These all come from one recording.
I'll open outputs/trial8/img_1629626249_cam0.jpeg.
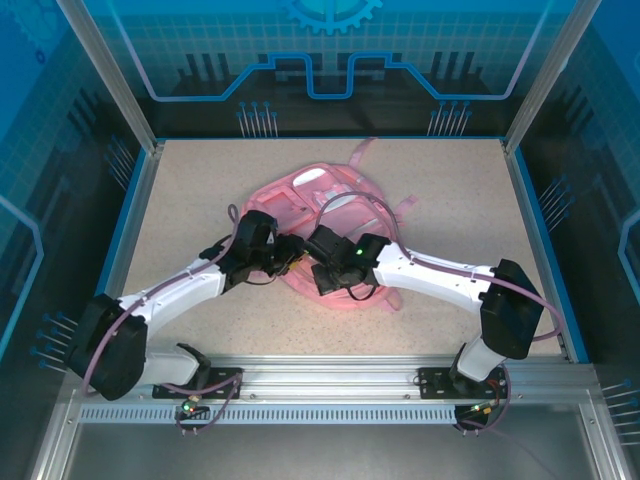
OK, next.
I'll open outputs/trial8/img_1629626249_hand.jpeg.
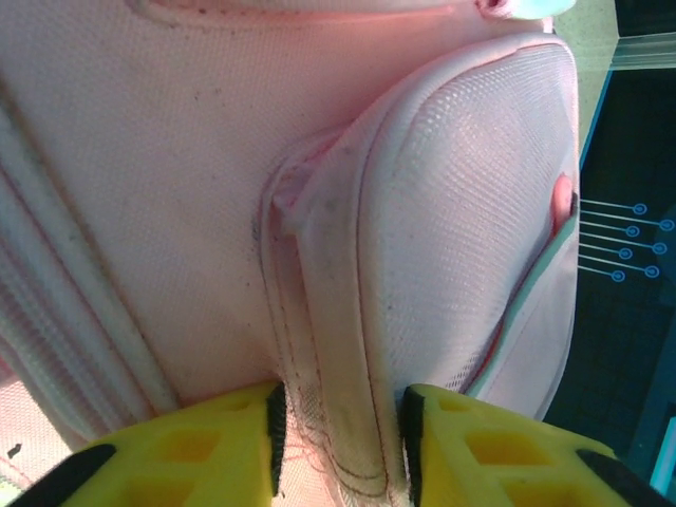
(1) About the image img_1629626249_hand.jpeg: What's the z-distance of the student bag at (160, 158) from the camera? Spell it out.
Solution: Seven centimetres.
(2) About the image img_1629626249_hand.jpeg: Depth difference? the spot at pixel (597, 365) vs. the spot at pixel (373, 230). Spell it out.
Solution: Fifty-six centimetres.
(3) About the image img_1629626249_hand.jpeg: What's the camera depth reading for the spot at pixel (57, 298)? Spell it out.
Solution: Seven centimetres.
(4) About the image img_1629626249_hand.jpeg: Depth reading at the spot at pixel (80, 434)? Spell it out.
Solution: Eight centimetres.
